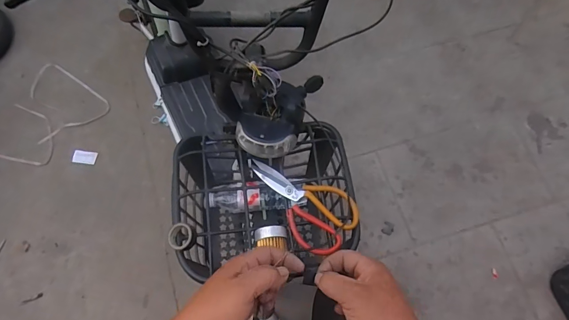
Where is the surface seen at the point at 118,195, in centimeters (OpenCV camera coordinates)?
(-66.3, 14.3, 138.7)

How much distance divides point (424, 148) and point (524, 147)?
0.428m

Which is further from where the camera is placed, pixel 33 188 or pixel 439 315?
pixel 33 188

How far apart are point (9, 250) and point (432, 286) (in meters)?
1.575

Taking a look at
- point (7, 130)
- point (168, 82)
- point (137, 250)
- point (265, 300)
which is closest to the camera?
point (265, 300)

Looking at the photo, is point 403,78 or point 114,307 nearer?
point 114,307

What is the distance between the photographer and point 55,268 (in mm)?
1259

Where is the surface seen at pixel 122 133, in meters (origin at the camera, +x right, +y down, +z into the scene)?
(-0.682, -0.110, 1.461)

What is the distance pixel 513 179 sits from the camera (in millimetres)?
1371

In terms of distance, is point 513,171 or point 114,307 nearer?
point 114,307

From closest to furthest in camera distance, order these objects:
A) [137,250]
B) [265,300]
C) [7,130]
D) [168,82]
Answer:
[265,300]
[168,82]
[137,250]
[7,130]

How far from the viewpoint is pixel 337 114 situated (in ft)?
4.883

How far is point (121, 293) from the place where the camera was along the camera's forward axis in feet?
4.179

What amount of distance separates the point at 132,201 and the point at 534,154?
65.01 inches

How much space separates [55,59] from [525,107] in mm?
2146

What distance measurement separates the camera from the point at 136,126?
58.40 inches

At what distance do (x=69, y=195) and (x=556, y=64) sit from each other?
2.223m

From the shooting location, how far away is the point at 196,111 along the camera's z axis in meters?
1.165

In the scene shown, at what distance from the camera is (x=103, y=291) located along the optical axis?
1264mm

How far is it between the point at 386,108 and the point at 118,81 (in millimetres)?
1176

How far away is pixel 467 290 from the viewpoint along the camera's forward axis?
1.239 metres

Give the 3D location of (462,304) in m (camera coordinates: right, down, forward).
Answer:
(0.632, 0.511, 1.232)

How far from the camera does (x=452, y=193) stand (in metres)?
1.334
